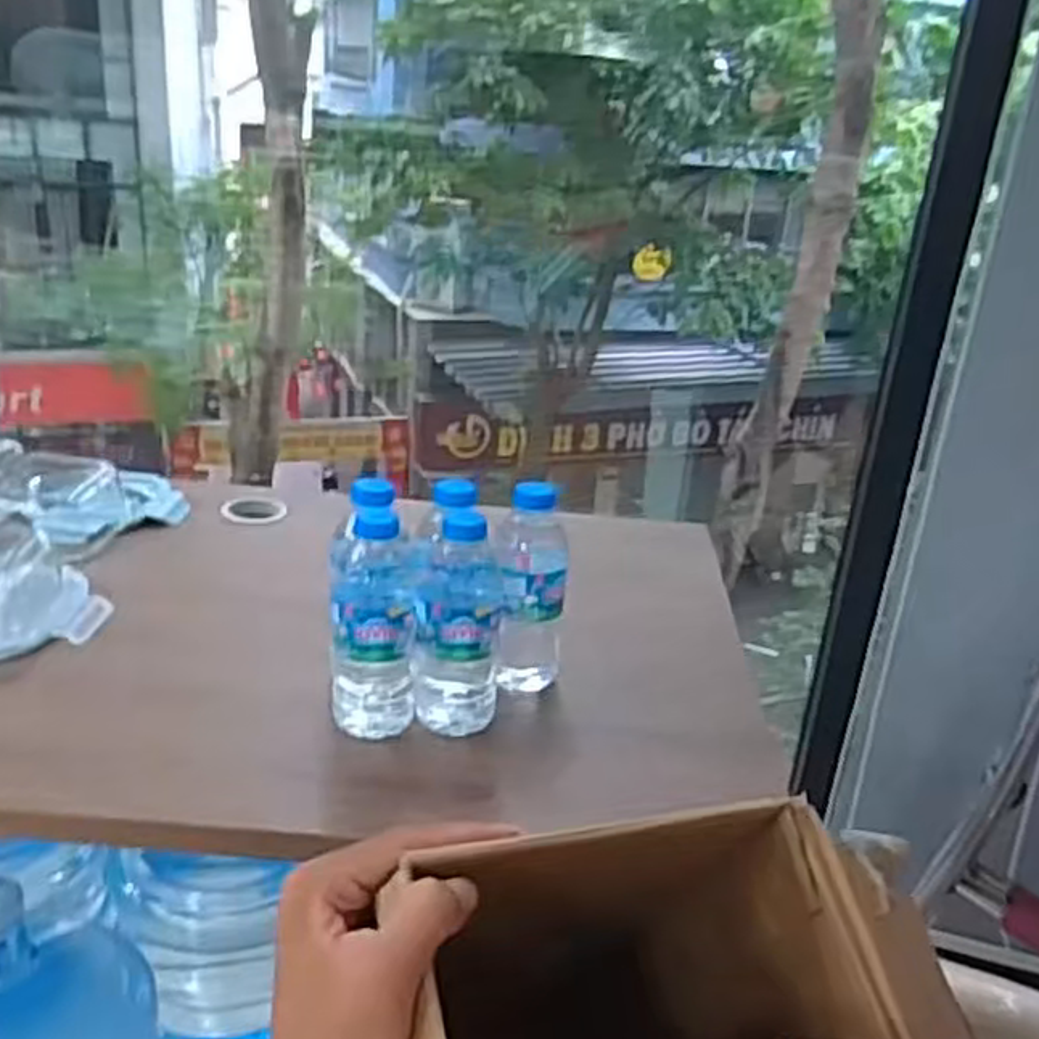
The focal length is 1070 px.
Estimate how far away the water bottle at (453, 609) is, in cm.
78.2
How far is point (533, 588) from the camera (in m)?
0.800
